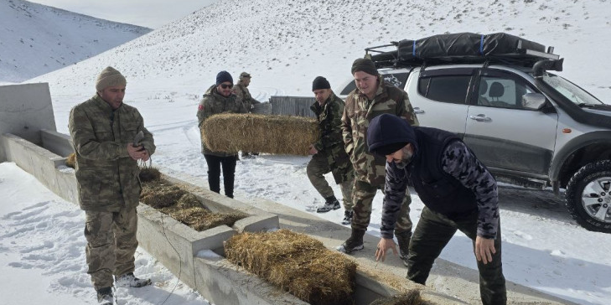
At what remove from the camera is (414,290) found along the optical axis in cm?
277

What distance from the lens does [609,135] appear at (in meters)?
4.70

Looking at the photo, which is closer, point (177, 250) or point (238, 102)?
point (177, 250)

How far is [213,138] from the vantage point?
5711 millimetres

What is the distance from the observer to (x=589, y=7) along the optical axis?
880 inches

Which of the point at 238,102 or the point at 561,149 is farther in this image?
the point at 238,102

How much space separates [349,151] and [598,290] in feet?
8.10

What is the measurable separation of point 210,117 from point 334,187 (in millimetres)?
2449

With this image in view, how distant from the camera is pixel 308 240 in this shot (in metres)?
3.54

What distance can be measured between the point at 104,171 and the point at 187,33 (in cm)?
5304

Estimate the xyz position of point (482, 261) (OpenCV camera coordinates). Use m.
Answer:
(1.11, 0.69, 2.68)

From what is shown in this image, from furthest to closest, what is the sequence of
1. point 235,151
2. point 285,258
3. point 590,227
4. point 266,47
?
point 266,47
point 235,151
point 590,227
point 285,258

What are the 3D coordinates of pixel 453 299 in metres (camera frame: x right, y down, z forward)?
(0.98, 0.97, 2.82)

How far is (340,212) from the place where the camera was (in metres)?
5.81

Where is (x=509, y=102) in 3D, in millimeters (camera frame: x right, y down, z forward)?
(2612, -639, 5532)

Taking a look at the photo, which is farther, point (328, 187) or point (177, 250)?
point (328, 187)

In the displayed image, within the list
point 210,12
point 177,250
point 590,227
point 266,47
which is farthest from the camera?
point 210,12

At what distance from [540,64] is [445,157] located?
12.0 ft

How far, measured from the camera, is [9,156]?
8768mm

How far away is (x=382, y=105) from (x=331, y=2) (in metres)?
40.0

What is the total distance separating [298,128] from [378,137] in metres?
3.40

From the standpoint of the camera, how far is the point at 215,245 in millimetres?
3752

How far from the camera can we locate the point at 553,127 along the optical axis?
5098 mm
